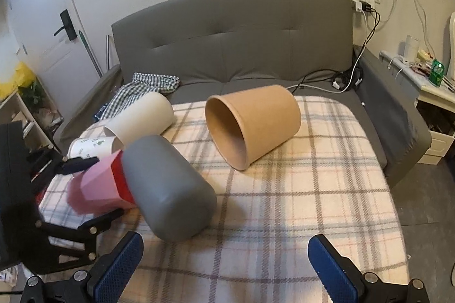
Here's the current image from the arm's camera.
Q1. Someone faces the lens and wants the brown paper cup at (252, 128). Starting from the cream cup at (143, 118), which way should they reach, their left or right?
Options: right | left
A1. left

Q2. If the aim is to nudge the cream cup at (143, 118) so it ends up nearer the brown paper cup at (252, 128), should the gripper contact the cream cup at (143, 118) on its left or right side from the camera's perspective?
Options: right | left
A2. left

